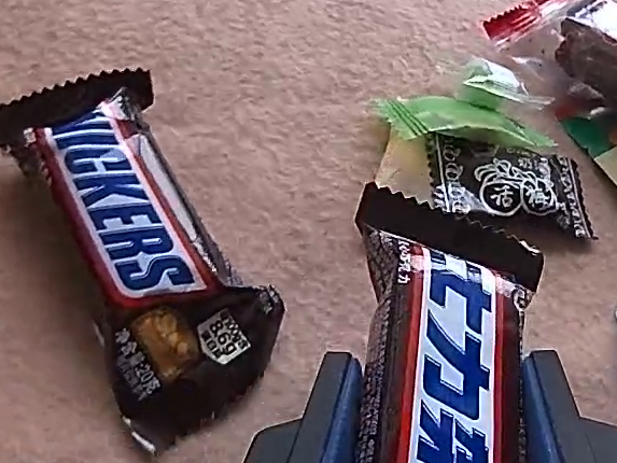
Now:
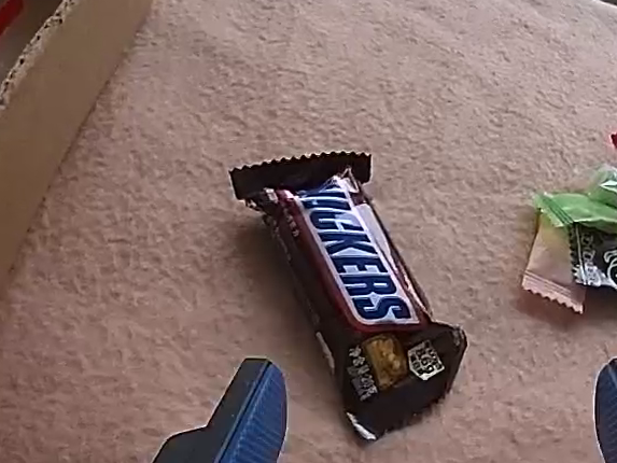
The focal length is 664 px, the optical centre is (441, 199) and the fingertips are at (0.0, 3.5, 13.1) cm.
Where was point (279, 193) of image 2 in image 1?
[37, 132]
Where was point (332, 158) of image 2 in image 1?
[104, 80]
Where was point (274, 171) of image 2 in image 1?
[37, 106]
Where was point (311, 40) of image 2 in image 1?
out of view
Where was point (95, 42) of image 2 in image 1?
out of view
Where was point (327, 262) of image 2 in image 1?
[83, 217]
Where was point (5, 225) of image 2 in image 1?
out of view
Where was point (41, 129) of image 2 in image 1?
out of view
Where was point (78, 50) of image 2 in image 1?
out of view
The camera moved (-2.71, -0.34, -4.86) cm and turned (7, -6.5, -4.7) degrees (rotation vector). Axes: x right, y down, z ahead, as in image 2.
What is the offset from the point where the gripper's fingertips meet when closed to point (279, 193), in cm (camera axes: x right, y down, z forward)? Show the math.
Match in image 1: (37, 132)
Lens distortion: too large to triangulate
Estimated depth ≈ 18.5 cm
Right of the camera = (x - centre x) · depth / focal length = (279 - 441) · 18.5 / 664 = -4.5 cm
Down from the camera = (y - centre y) · depth / focal length = (193 - 199) · 18.5 / 664 = -0.2 cm
Offset = (right, down, depth) - fingertips = (-4.5, -0.2, 18.5) - (0.0, 3.5, 13.1) = (-4.5, -3.7, 5.4) cm
If I closed now, would that point be between the fingertips? no
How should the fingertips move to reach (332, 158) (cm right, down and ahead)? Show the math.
Match in image 1: (104, 80)
Lens distortion: too large to triangulate
Estimated depth ≈ 19.3 cm
Right of the camera = (x - centre x) · depth / focal length = (332 - 441) · 19.3 / 664 = -3.2 cm
Down from the camera = (y - centre y) · depth / focal length = (158 - 199) · 19.3 / 664 = -1.2 cm
Offset = (right, down, depth) - fingertips = (-3.2, -1.2, 19.3) - (0.0, 3.5, 13.1) = (-3.2, -4.7, 6.2) cm
If I closed now, would that point be between the fingertips? no
